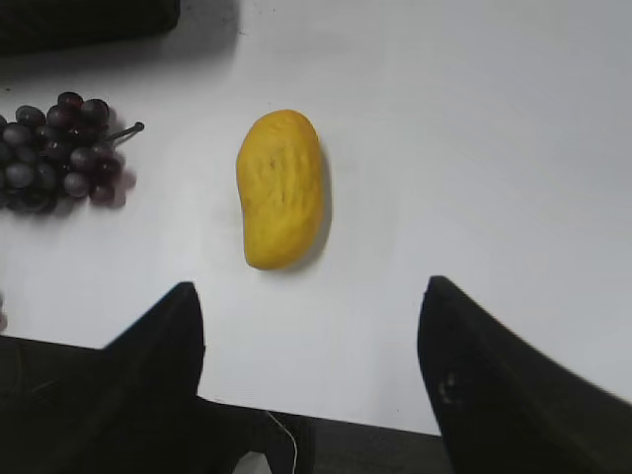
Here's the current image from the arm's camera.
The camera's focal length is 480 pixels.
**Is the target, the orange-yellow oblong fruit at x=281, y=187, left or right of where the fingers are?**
left

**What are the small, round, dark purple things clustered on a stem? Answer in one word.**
Grapes

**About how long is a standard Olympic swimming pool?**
50 metres

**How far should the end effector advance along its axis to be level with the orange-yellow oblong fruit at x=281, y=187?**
0.203 m

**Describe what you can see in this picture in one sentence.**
A yellow oblong fruit and a bunch of dark grapes lie on a white table, with the dark fingers of a gripper at the bottom and a black object in the top left corner.

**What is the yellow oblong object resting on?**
It is resting on a white table.

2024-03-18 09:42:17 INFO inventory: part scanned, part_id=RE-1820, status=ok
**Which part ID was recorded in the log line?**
The recorded part ID was RE-1820.

